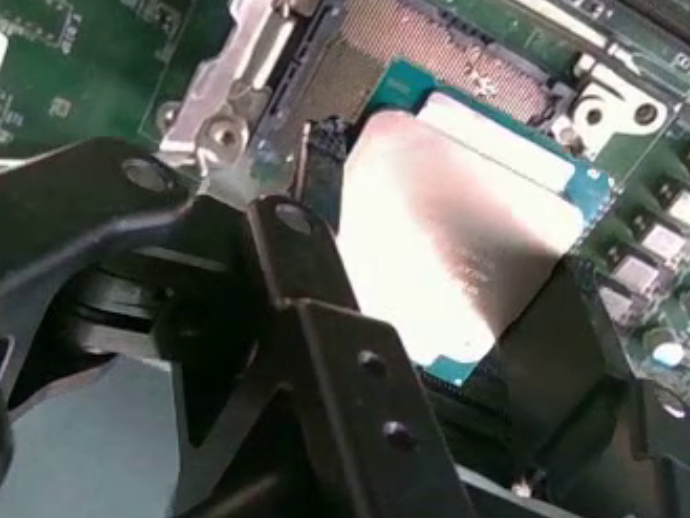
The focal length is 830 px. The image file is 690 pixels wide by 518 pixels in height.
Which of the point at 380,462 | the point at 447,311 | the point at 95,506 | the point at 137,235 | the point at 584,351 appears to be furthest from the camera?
the point at 95,506

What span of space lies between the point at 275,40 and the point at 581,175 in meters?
0.075

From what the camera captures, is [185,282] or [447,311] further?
[447,311]

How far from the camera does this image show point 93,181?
0.101 meters

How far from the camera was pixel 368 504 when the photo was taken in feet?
0.227

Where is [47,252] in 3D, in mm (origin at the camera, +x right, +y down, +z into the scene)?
(-31, -1, 87)

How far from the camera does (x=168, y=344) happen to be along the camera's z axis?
10.9 centimetres

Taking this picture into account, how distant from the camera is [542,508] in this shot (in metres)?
0.091

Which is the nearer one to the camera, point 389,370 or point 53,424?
point 389,370

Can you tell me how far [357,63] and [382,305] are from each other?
2.39 inches

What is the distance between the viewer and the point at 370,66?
18.6 centimetres

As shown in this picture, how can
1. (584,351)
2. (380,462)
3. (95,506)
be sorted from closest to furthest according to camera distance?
(380,462) → (584,351) → (95,506)

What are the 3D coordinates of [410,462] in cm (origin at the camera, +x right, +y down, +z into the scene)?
(0.6, 1.9, 7.6)

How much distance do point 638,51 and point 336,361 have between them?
130 millimetres

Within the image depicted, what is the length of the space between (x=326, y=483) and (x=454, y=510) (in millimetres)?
12

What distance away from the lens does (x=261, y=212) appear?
11.2cm

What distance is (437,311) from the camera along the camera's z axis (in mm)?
155

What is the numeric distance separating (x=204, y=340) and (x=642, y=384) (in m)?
0.064

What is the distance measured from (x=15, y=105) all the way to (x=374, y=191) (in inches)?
4.14

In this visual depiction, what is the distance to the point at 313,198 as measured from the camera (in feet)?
0.414

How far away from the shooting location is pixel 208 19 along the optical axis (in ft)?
0.614

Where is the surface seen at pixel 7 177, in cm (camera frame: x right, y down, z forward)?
(-3.8, -0.9, 9.4)

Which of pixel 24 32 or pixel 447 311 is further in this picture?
pixel 24 32
